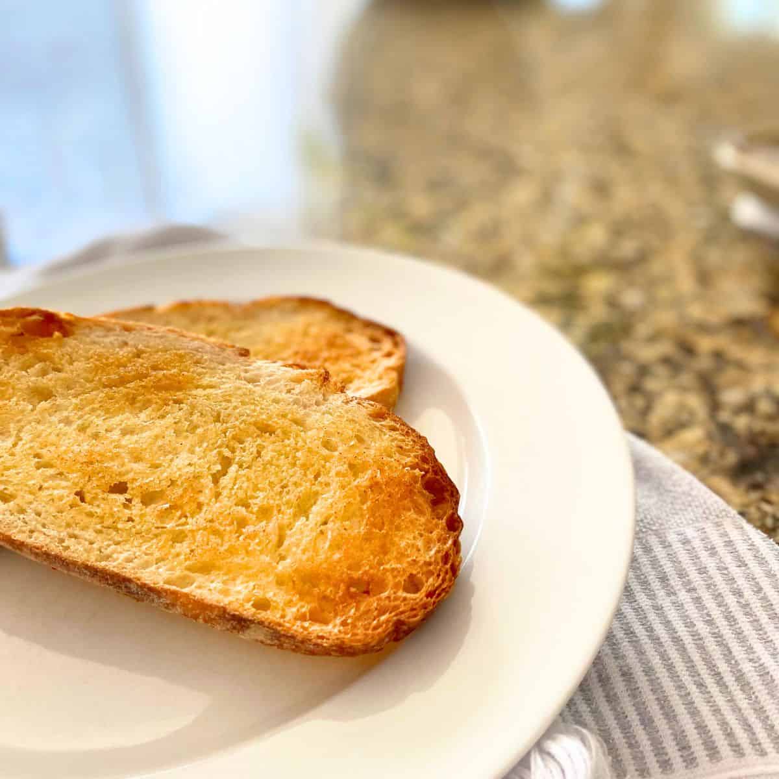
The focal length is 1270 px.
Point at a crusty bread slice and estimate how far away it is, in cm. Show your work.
Pixel: (296, 337)
Edges: (106, 314), (404, 363)
Apparent size = √((404 - 106)² + (363 - 314)²) = 302 px
Physical size ≈ 9.5 cm
Distance from the camera = focal length × physical size / apparent size = 1270 × 9.5 / 302 = 40.0 cm
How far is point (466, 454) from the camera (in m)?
0.37
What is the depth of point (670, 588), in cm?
34.2
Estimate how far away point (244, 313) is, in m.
0.41
